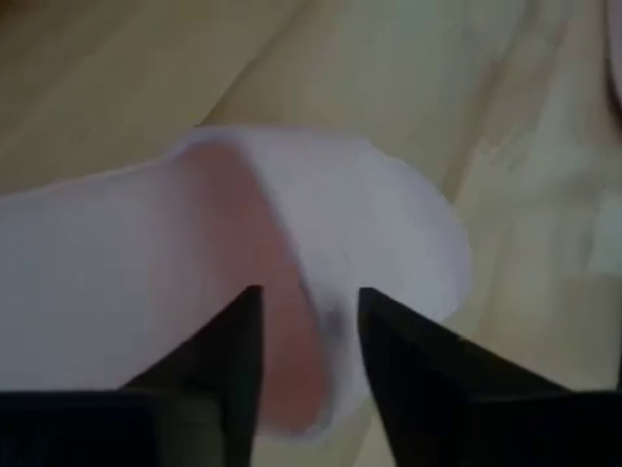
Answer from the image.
### Is the pointing axis of your fingers within 4 centimeters of the pink slide at [35, 289]? Write 1 for yes and 0 for no.
0

